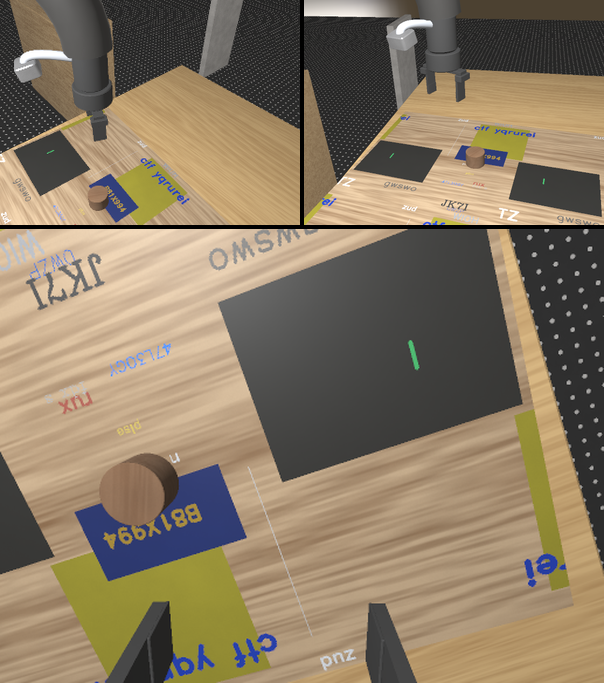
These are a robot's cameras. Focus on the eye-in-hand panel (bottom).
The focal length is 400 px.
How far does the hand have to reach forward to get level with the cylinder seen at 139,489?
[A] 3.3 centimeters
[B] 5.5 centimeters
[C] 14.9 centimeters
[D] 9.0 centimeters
D
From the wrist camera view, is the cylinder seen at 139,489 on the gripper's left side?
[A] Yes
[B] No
A
